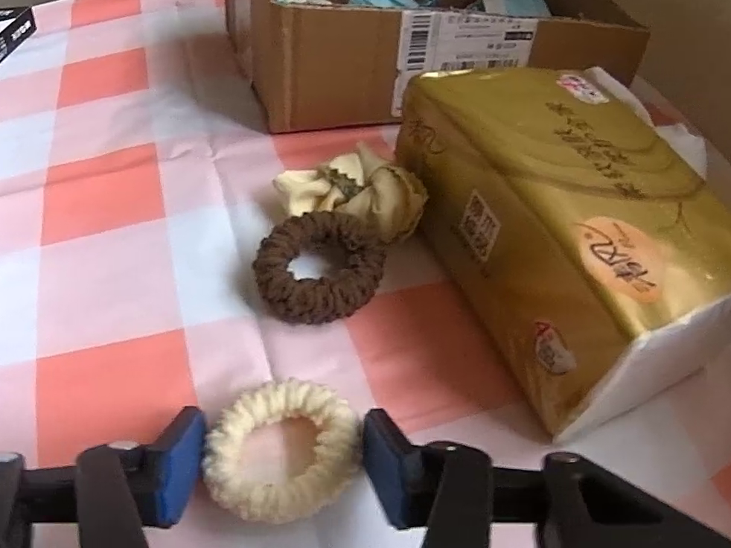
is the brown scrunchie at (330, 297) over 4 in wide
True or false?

false

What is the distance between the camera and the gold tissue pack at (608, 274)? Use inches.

roughly 5.2 in

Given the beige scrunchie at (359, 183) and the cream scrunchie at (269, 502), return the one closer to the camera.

the cream scrunchie

